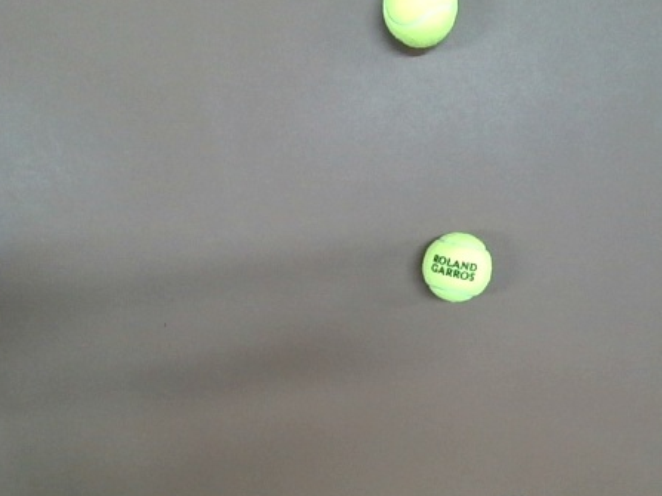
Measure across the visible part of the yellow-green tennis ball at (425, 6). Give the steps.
Real size ≈ 6.6 cm
Opposite edges: (382, 6), (456, 6)
Size in pixels = 456 − 382 = 74 px
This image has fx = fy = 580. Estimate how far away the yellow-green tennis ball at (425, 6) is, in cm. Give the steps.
Depth = focal length × real size ÷ size in pixels = 580 × 6.6 ÷ 74 = 51.7 cm
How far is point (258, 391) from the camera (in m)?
0.644
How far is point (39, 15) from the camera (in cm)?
55.0
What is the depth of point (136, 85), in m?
0.565
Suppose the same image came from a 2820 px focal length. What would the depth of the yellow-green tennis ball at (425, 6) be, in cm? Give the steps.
Depth = focal length × real size ÷ size in pixels = 2820 × 6.6 ÷ 74 = 251.5 cm
